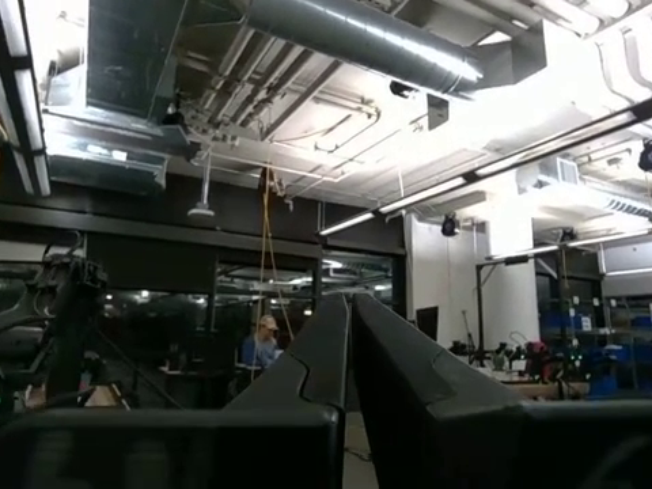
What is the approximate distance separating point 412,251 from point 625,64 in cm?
307.4

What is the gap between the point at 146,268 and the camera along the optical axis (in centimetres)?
470.0

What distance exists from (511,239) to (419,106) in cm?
229.8

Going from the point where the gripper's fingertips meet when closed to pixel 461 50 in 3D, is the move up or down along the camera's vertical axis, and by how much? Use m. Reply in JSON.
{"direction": "up", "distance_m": 1.200}

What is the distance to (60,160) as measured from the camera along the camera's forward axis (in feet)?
13.685

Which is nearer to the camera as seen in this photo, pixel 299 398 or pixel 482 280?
pixel 299 398

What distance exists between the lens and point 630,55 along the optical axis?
265.6 centimetres

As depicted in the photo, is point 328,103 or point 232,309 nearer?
point 328,103

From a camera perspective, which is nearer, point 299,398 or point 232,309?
point 299,398

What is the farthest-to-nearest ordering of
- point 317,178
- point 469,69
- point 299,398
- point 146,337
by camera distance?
point 317,178, point 146,337, point 469,69, point 299,398

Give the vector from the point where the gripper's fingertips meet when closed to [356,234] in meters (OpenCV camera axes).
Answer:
(0.370, -0.144, 5.402)

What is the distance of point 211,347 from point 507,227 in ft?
12.065

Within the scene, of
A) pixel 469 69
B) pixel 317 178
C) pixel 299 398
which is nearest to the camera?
pixel 299 398

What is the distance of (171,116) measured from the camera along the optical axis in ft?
12.151

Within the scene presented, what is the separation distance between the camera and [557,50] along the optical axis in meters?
2.608

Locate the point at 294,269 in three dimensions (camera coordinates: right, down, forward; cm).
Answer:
(-38.2, 30.0, 525.8)

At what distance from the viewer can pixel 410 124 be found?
4074 millimetres

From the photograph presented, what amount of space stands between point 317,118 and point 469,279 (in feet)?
8.931

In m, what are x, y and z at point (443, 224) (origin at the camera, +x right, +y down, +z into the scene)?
(1.454, -0.243, 5.506)

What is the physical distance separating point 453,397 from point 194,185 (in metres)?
5.351

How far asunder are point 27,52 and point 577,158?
4.546 meters

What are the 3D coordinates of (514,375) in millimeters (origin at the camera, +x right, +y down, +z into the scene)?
(1572, 1097, 3713)

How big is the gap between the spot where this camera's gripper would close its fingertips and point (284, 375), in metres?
0.045

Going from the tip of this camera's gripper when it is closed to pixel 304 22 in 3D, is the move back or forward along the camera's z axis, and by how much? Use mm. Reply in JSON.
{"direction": "forward", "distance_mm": 2112}

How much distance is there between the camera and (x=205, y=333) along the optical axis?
15.412ft

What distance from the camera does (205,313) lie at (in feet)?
15.679

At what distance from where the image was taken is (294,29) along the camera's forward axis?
7.374ft
